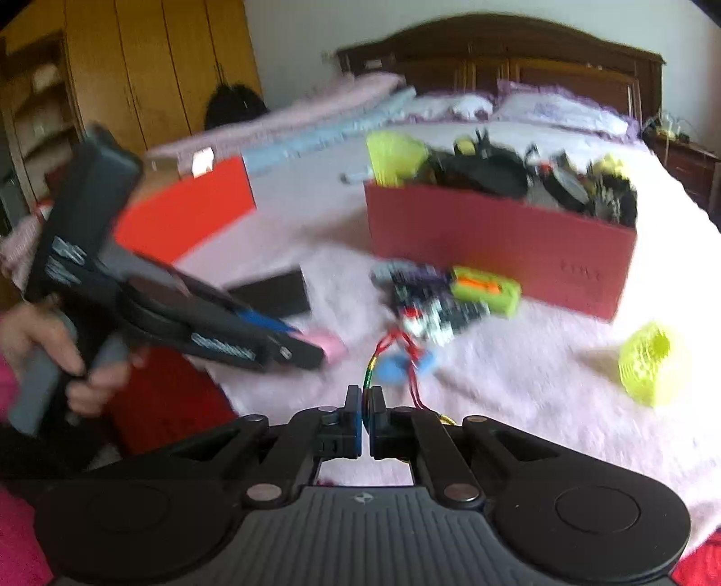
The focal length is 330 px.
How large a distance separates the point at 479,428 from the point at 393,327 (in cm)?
21.2

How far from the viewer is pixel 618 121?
105.0 centimetres

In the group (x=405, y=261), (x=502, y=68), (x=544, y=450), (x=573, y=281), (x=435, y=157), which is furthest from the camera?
(x=502, y=68)

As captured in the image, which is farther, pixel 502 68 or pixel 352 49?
pixel 352 49

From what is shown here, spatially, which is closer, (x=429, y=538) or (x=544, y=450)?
(x=429, y=538)

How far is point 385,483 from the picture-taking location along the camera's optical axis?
18.4 centimetres

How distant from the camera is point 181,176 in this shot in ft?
2.224

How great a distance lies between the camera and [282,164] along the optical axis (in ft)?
3.428

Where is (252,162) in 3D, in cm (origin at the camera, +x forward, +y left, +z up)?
(99.5, 36.9, 50.9)

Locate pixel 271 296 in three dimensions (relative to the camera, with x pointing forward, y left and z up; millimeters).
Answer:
(325, 91, 19)

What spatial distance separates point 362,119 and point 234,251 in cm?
124.4

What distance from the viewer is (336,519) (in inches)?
1.95

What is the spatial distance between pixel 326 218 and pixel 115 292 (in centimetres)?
41.5

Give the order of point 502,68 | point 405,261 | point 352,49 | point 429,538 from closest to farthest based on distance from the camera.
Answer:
point 429,538, point 405,261, point 502,68, point 352,49

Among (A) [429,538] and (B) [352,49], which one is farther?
(B) [352,49]

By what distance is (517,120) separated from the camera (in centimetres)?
126.9

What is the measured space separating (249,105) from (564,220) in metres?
2.853

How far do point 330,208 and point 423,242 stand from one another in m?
0.266

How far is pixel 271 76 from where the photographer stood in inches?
89.63

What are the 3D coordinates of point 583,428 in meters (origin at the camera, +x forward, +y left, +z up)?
(0.184, -0.150, -0.077)

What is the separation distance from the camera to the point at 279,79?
2267mm

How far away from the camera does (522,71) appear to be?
4.330ft

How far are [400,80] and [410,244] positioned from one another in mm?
1825
